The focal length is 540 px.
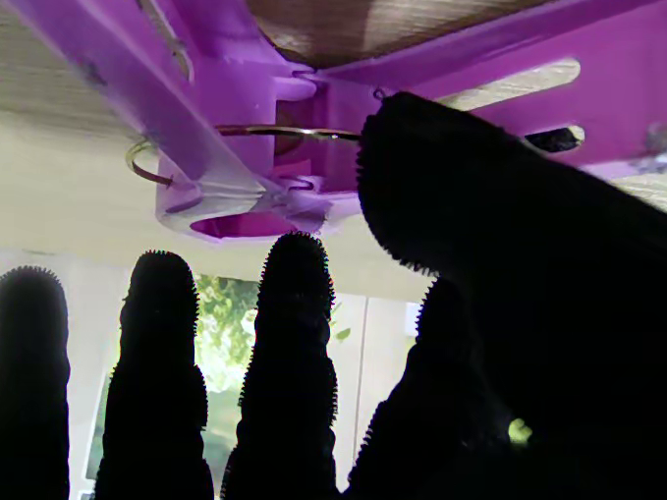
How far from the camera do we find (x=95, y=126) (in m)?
0.168

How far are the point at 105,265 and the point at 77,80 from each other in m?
0.448

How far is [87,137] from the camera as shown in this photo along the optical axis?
0.581 feet

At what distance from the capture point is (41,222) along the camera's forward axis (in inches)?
14.44

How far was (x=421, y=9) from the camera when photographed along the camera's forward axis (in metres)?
0.093

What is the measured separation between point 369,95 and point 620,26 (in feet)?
0.150

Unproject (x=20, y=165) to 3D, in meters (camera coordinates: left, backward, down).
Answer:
(0.140, -0.225, -0.038)

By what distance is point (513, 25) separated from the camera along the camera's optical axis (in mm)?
95

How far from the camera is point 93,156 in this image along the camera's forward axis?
19.9 centimetres

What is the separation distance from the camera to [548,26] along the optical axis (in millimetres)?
94

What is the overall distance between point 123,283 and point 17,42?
45.8 centimetres

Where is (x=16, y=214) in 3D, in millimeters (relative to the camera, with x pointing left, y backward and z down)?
(216, -344, -24)

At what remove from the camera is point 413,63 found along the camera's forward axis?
106 mm

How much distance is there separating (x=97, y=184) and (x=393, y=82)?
0.178m

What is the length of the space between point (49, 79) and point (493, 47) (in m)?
0.112

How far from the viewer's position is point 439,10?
0.307 feet

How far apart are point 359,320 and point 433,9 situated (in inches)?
19.34

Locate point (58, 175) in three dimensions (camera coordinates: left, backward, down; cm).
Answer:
(12.6, -23.2, -3.4)
